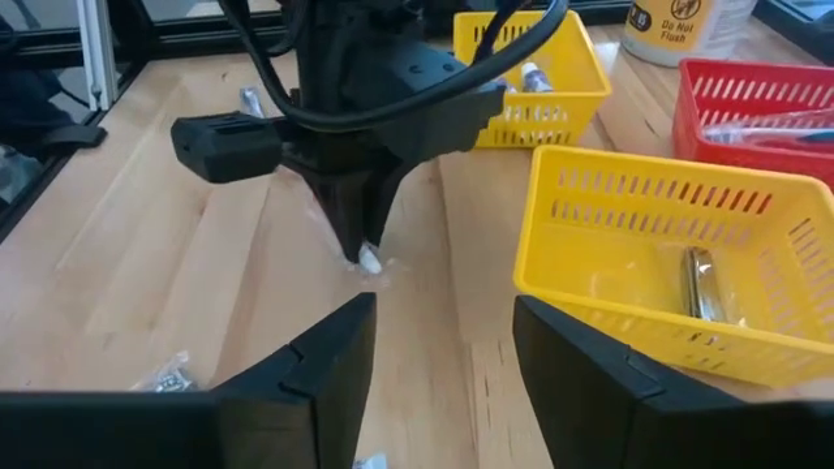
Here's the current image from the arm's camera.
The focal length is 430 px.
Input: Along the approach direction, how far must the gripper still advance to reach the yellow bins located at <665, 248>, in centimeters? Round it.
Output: 15 cm
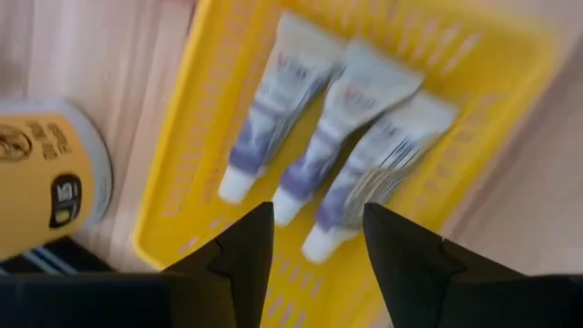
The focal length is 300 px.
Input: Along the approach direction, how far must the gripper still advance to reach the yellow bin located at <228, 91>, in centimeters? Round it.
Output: 5 cm
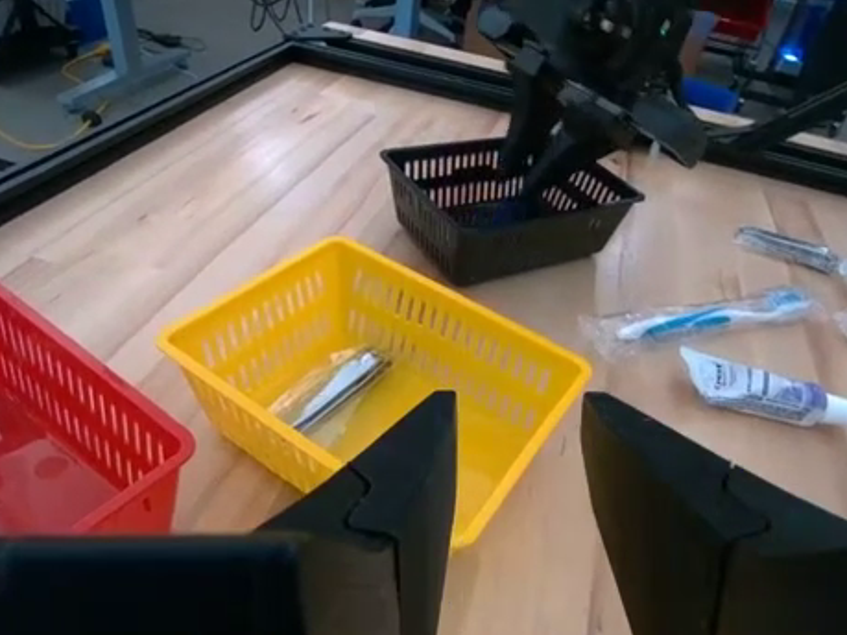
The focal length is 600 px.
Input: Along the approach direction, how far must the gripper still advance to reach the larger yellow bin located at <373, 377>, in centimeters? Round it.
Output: 18 cm
